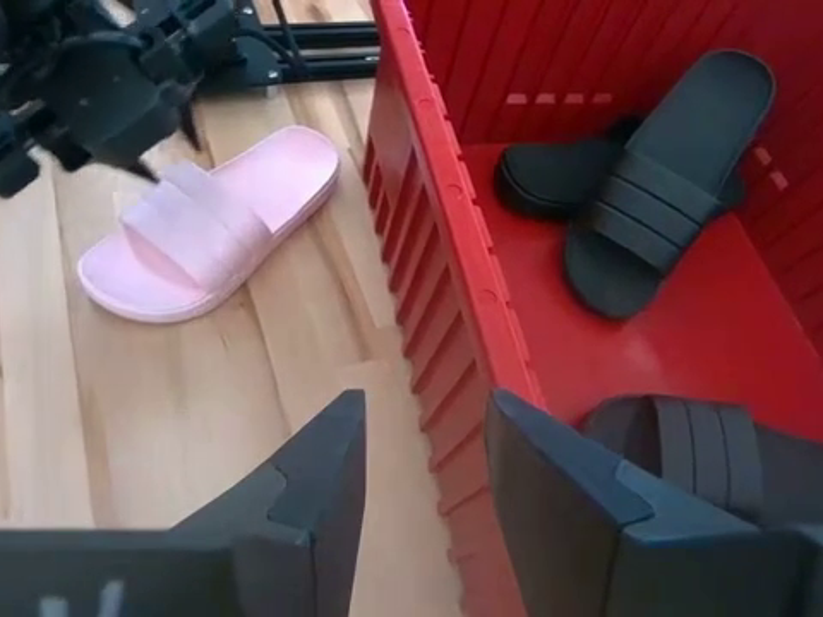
Operator: Which way should I push the pink slide at (210, 221) to get it closer to the black slide at (655, 204): right or left, from the camera's view?
(1) left (2) right
Robot: (2) right
Operator: If the photo were cut vertically halfway between the black slide at (655, 204) and the pink slide at (210, 221), would the pink slide at (210, 221) be on the right or left piece?
(1) left (2) right
Robot: (1) left
